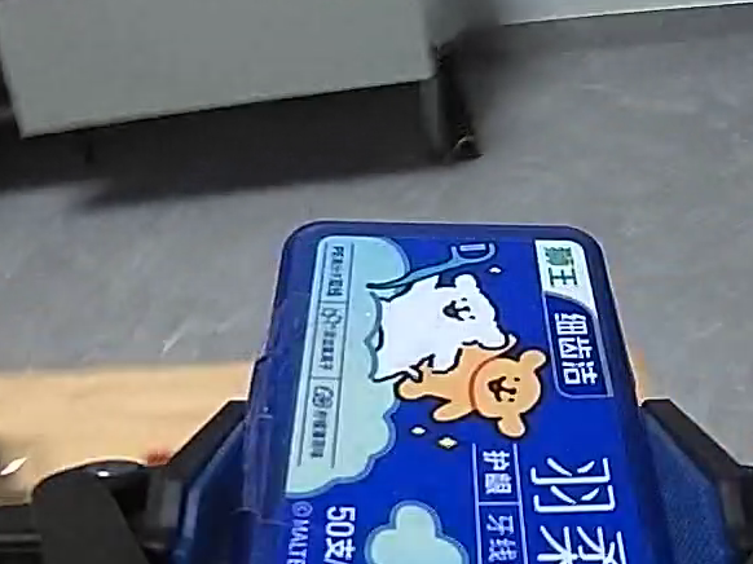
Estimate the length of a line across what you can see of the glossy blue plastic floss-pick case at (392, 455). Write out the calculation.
Real span ≈ 5.1 cm
Opposite edges: (241, 455), (654, 457)
Apparent span = √((654 - 241)² + (457 - 455)²) = 413 px
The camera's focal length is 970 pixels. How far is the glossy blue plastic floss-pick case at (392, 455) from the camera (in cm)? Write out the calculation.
Depth = focal length × real span / apparent span = 970 × 5.1 / 413 = 12.0 cm
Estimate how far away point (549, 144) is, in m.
1.504
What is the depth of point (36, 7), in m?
1.216
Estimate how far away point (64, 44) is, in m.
1.246
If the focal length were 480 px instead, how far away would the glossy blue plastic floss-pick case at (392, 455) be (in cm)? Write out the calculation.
Depth = focal length × real span / apparent span = 480 × 5.1 / 413 = 5.9 cm
